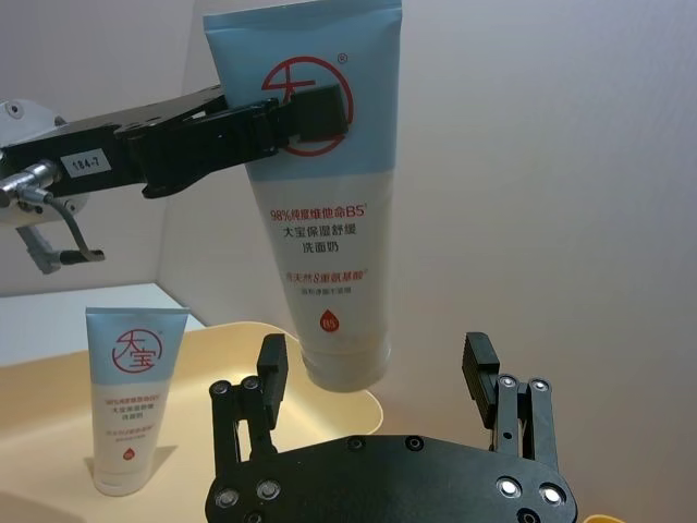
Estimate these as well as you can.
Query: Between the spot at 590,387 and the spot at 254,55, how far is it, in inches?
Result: Somewhere around 13.7 in.
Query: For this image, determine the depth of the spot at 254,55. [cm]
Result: That's 15.2 cm.
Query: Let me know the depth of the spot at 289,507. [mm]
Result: That's 105 mm.
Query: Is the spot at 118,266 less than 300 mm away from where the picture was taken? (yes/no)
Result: No
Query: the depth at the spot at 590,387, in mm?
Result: Around 346 mm.
